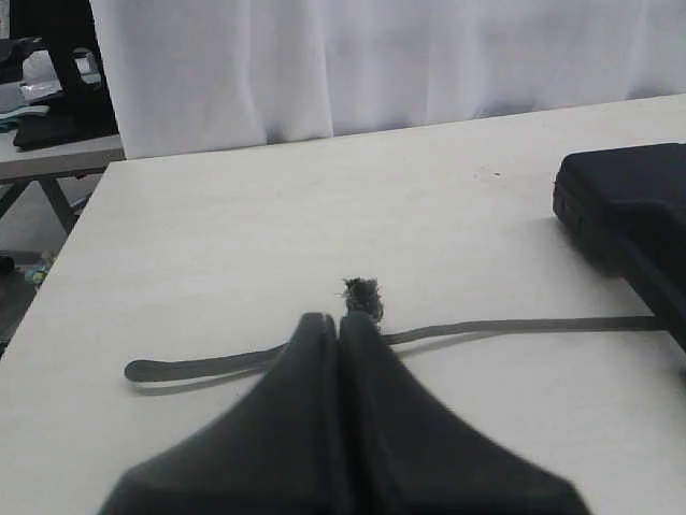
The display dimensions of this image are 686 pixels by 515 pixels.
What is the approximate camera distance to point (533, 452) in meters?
0.303

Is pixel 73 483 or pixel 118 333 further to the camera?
pixel 118 333

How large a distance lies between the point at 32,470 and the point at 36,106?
28.49 inches

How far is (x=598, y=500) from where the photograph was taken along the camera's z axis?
27.8 centimetres

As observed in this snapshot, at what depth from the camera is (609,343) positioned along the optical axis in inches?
14.26

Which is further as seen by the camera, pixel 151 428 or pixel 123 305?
pixel 123 305

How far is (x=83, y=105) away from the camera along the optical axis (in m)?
0.807

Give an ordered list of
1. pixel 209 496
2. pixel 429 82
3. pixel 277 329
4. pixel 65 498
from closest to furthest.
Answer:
pixel 209 496
pixel 65 498
pixel 277 329
pixel 429 82

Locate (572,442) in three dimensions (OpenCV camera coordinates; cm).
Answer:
(12.9, 10.4, 30.6)

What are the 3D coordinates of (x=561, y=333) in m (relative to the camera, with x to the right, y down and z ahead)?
(0.152, 0.053, 0.373)

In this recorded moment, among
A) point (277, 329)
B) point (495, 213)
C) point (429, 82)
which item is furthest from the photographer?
point (429, 82)

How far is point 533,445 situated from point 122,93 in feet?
1.846

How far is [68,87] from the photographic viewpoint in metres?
0.788

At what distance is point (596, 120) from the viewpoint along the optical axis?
0.664m

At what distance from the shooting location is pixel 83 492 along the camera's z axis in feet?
1.007

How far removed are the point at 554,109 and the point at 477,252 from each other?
37.0 centimetres

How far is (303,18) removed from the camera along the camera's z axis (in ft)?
1.934

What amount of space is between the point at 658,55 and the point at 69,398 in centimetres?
78.2

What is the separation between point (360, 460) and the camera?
2.53 inches

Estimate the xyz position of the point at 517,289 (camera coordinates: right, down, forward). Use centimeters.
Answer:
(13.6, 2.5, 41.4)

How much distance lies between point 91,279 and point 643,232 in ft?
1.462

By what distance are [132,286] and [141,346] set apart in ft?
0.269

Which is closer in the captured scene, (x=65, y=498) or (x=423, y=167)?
(x=65, y=498)
